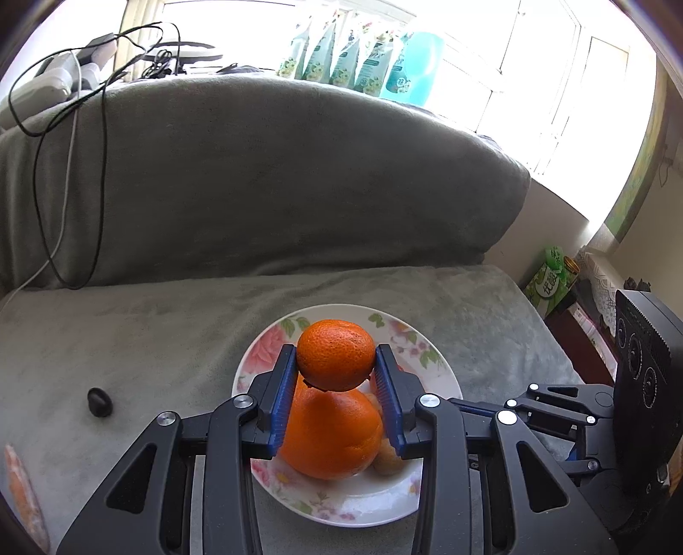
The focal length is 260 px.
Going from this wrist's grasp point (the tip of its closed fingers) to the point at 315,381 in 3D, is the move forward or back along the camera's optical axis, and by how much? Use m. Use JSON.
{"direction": "back", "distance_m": 0.026}

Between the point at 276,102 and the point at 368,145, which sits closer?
the point at 276,102

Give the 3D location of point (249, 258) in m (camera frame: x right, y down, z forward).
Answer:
(-0.095, -0.028, 0.278)

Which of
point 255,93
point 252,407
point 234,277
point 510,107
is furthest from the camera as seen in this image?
point 510,107

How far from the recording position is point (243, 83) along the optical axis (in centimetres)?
15.1

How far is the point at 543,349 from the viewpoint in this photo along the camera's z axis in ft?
0.969

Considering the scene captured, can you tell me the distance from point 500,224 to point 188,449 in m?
0.473

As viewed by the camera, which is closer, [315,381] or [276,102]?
[315,381]

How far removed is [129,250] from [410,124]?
1.025ft

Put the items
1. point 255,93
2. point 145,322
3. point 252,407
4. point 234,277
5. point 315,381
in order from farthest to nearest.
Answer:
point 234,277
point 145,322
point 255,93
point 315,381
point 252,407

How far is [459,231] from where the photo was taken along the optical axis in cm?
35.9

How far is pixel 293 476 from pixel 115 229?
261 millimetres

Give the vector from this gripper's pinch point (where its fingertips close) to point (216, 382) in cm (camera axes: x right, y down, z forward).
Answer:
(-9.2, 4.1, 4.7)

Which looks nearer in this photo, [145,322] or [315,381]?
[315,381]

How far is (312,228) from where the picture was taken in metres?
0.279

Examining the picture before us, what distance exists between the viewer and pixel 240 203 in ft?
0.746

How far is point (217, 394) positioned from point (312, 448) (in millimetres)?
95

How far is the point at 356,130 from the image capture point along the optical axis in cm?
21.2

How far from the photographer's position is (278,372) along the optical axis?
0.313 ft

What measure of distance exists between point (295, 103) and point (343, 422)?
0.229 meters

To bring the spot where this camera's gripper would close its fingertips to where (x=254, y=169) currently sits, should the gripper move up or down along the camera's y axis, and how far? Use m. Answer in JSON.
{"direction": "up", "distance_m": 0.135}

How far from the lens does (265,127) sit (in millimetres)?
183

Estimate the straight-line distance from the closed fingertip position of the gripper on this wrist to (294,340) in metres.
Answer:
0.081

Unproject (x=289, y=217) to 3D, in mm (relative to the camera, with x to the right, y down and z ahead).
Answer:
(-48, -68, 258)

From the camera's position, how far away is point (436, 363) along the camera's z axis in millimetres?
211

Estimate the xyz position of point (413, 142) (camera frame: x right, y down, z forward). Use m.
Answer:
(0.081, -0.148, 0.238)

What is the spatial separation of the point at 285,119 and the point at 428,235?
9.68 inches
